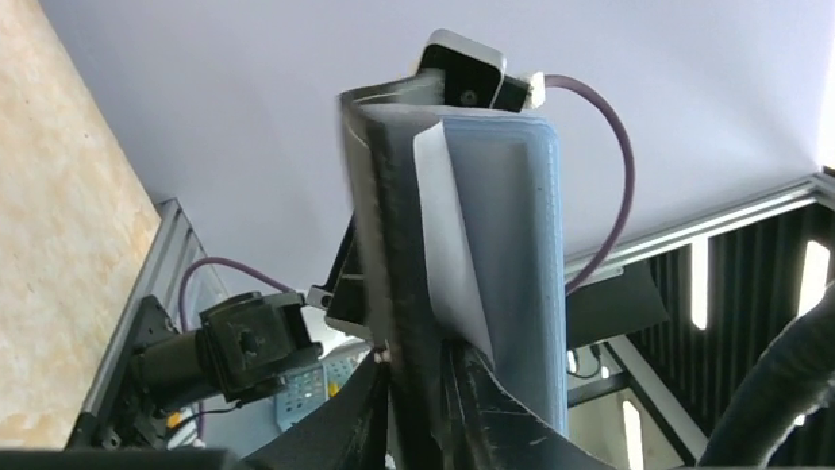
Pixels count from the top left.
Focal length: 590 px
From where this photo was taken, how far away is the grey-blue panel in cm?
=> about 13.5 cm
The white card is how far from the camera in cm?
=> about 12.8 cm
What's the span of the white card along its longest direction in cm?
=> about 4.6 cm
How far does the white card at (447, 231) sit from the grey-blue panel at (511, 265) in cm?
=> about 1.8 cm
